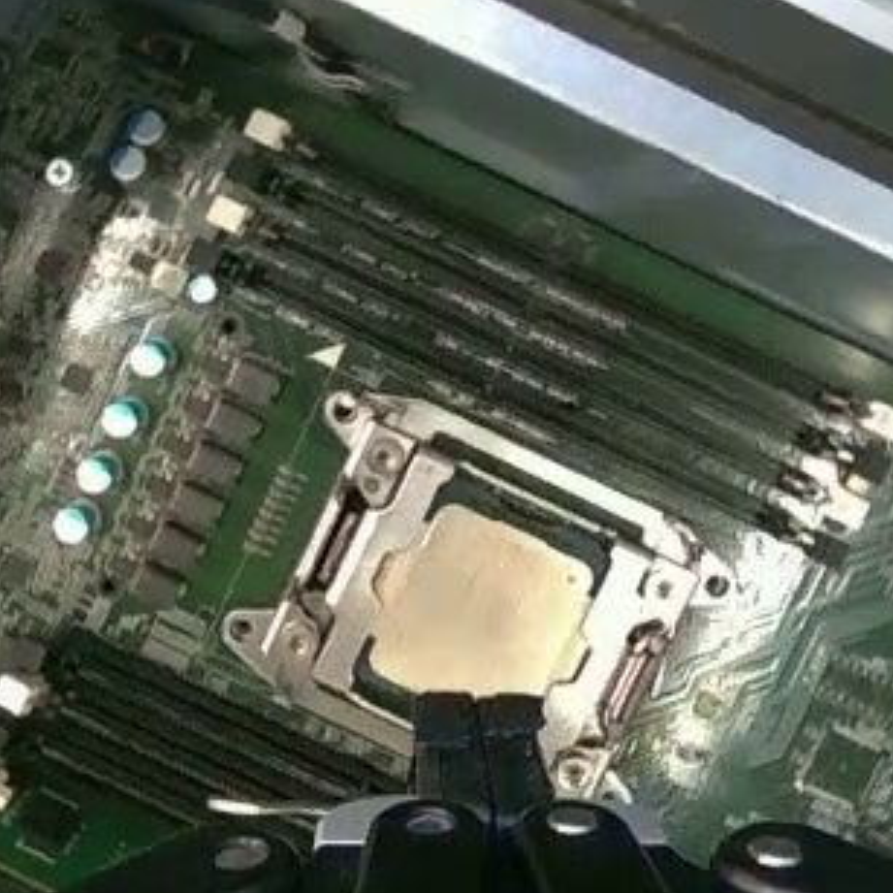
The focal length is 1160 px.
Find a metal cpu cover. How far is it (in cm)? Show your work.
Location: (469, 565)
Edges: (317, 530), (647, 688)
Span in the image = sqrt((647 - 317)^2 + (688 - 530)^2) = 366 px
True span: about 8.2 cm
Distance from the camera = focal length * true span / span in the image = 1160 * 8.2 / 366 = 26.0 cm
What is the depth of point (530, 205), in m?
0.263
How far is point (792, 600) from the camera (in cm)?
26.4
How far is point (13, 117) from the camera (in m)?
0.264
